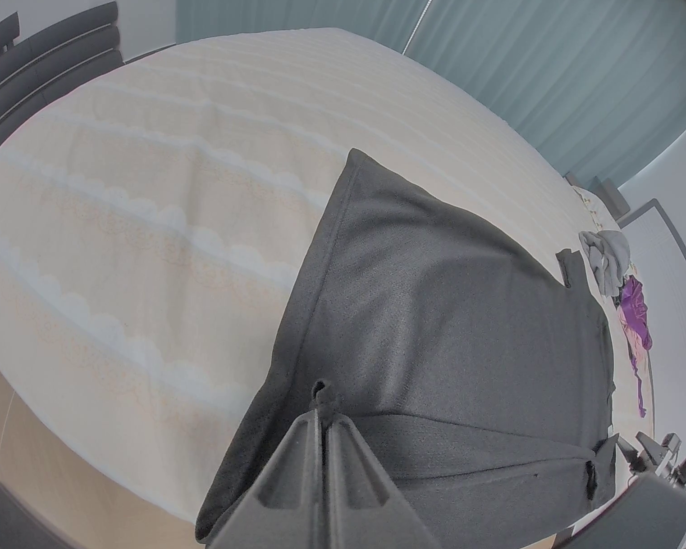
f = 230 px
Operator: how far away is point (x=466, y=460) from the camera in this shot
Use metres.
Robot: 0.114 m
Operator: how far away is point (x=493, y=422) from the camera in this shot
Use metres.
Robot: 0.140 m
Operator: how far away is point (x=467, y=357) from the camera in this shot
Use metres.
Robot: 0.157 m
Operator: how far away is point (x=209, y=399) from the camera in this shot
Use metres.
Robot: 0.096 m
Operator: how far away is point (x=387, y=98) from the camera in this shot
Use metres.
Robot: 0.361 m
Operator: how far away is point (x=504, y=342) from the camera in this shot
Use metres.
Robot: 0.180 m
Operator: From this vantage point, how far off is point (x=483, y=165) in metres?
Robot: 0.369 m
